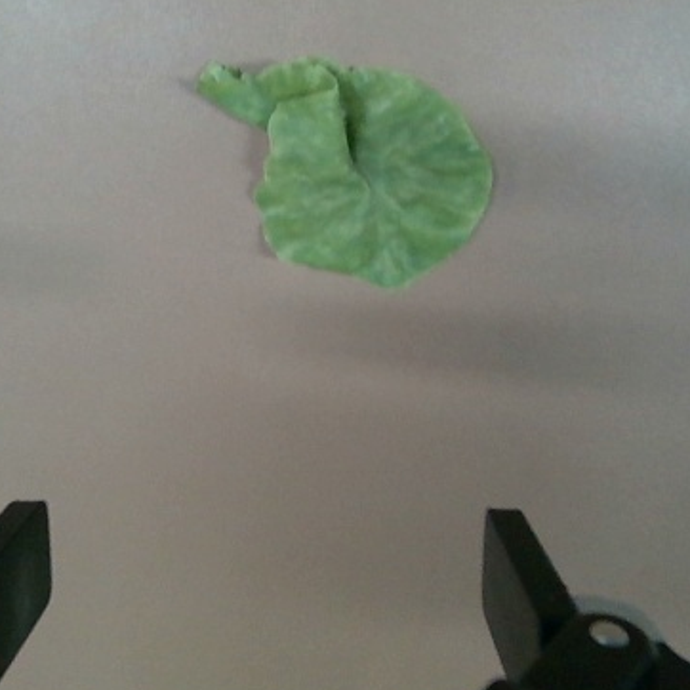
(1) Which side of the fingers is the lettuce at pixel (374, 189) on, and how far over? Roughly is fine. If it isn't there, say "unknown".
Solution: 4 centimetres to the right
